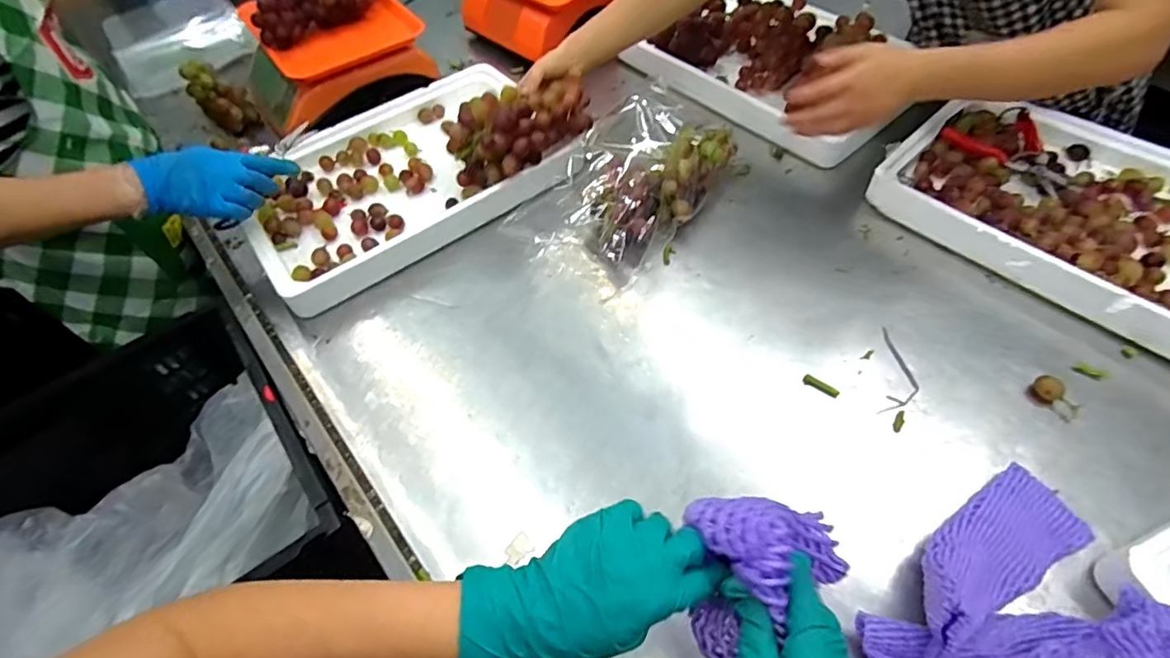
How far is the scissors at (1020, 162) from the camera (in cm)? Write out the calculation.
Opposite edges: (952, 123), (1068, 185)
Actual size across the view: about 18.6 cm
Size in the image = sqrt((1068 - 952)^2 + (185 - 123)^2) = 132 px
Focal length: about 560 px
Depth = focal length * actual size / size in the image = 560 * 18.6 / 132 = 78.9 cm
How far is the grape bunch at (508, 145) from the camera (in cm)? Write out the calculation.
Opposite edges: (449, 153), (583, 91)
Actual size across the view: about 20.7 cm
Size in the image = sqrt((583 - 449)^2 + (153 - 91)^2) = 148 px
Depth = focal length * actual size / size in the image = 560 * 20.7 / 148 = 78.3 cm
